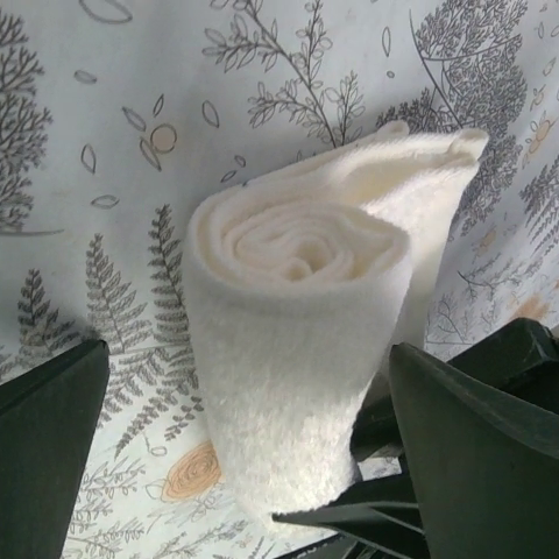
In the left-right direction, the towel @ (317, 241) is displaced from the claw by 2 cm right.
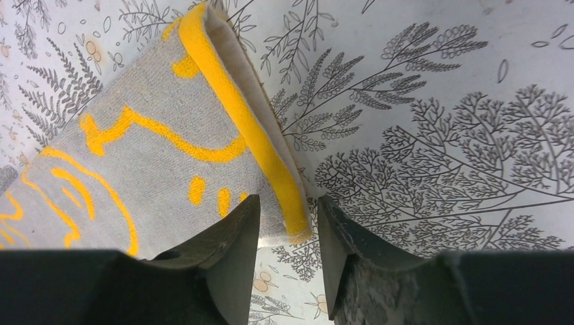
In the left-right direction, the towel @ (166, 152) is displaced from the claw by 7 cm left.
